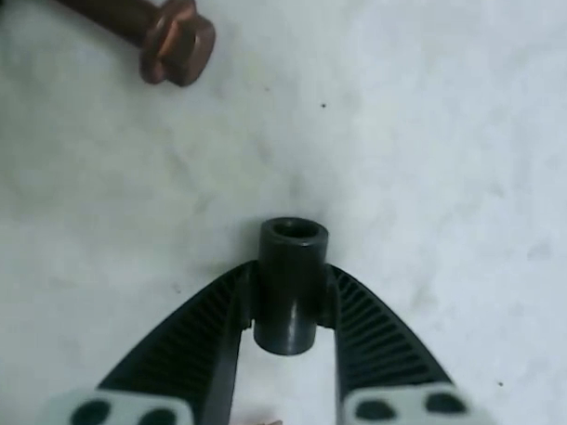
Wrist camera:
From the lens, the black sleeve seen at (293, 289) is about eleven centimetres away.
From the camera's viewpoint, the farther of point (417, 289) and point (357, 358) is point (417, 289).
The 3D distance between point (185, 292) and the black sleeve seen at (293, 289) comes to four centimetres.
